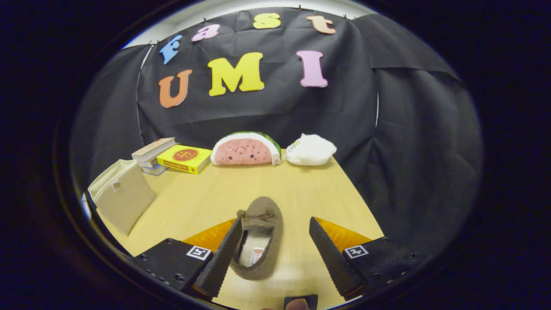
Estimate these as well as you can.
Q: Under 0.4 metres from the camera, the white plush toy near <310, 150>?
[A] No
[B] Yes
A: [A] No
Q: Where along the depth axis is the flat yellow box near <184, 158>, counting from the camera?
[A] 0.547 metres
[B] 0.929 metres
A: [A] 0.547 metres
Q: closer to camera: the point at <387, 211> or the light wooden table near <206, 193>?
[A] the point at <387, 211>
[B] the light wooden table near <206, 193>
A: [B] the light wooden table near <206, 193>
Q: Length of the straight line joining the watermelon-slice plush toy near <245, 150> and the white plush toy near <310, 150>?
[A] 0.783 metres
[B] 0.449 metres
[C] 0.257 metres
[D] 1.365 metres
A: [C] 0.257 metres
